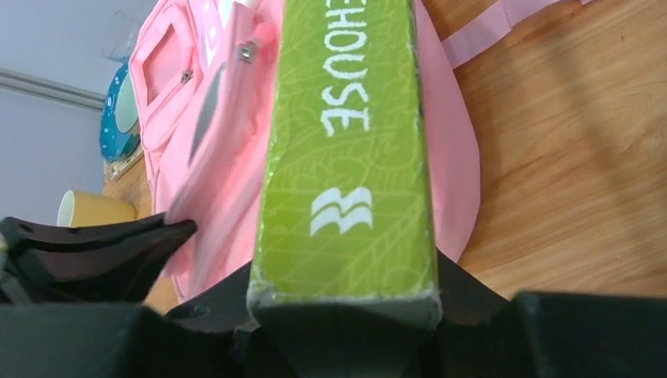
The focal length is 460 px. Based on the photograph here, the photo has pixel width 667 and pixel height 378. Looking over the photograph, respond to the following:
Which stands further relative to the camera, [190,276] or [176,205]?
[190,276]

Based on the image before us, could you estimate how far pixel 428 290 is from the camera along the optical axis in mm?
63

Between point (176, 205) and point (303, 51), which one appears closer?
point (303, 51)

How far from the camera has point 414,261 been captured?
0.065 meters

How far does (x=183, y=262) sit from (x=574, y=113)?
30.4cm

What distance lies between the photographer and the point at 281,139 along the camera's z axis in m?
0.077

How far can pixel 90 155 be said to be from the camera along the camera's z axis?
1.026 m

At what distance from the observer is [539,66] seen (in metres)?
0.324

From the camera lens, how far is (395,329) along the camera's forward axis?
71 mm

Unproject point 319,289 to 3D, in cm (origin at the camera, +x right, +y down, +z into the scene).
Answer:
(-0.2, 1.4, 6.5)

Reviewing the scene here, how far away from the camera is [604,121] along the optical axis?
11.30 inches

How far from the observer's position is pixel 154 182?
0.489m

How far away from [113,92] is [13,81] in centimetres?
25.3

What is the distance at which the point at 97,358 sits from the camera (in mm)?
33

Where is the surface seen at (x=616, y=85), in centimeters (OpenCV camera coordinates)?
(18.3, -6.7, 28.4)

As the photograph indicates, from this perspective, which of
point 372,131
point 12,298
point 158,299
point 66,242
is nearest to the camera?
point 372,131

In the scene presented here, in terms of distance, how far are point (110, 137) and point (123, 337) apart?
37.21 inches

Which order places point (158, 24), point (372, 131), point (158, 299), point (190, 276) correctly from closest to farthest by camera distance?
point (372, 131), point (190, 276), point (158, 24), point (158, 299)

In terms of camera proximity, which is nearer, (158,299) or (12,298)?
(12,298)

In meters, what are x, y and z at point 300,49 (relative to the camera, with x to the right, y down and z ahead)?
(-0.006, -0.026, 0.086)

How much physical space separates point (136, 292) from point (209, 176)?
93 millimetres

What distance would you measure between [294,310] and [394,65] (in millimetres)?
45

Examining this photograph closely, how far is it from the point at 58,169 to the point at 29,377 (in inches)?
42.80
